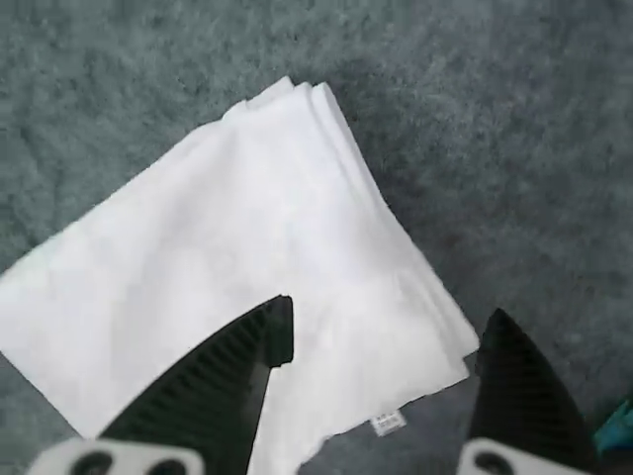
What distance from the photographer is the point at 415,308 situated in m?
0.204

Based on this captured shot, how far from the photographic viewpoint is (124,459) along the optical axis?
0.071m

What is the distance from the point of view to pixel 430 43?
18.5 cm

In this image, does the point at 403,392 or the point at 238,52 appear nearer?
the point at 238,52

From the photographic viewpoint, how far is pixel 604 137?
7.80 inches

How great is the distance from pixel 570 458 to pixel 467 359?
0.142m

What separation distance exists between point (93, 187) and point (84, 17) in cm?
6.6

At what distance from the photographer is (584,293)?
0.700 ft

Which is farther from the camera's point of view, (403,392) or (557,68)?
(403,392)

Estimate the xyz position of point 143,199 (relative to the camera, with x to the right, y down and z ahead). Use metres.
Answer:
(-0.077, -0.016, 0.190)

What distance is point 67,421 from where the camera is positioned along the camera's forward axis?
21.1cm

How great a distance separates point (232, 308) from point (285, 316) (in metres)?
0.086

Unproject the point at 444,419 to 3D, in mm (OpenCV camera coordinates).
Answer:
(59, 90, 223)

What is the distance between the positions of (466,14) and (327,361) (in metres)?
0.163

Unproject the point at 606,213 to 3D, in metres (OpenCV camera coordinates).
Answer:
(0.129, -0.011, 0.205)

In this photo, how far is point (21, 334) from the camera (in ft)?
0.656

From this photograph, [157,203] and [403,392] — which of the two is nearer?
[157,203]

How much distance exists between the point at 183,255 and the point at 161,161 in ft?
0.135

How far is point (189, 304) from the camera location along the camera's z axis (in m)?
0.201

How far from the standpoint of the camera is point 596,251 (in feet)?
0.686

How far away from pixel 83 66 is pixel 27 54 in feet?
0.072
